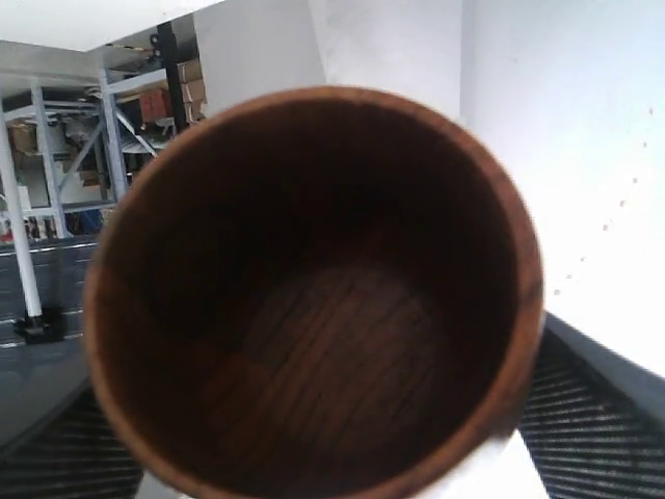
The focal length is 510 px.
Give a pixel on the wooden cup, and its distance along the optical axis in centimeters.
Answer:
(313, 301), 12.5 centimeters

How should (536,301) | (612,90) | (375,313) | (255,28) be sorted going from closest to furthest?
(536,301), (375,313), (612,90), (255,28)

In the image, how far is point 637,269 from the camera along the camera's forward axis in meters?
0.47

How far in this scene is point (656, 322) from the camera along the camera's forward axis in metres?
0.47

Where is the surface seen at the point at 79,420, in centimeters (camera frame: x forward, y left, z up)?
(8.3, 4.0, -3.1)

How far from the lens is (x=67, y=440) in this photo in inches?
3.15

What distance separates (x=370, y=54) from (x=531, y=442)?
1.644 feet

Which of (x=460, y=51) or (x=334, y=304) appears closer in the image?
(x=334, y=304)

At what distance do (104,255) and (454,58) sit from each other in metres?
0.49

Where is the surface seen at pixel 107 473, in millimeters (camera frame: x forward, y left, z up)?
(92, 40, -43)

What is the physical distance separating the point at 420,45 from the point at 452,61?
38 millimetres

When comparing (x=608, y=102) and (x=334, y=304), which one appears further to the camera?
(x=608, y=102)

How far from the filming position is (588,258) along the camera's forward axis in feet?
1.62

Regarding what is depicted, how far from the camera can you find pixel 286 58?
60.9 centimetres

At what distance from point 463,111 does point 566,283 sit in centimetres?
19.9

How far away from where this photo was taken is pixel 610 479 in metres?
0.08

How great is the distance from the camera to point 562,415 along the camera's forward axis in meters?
0.09

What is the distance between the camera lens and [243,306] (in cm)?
12.3
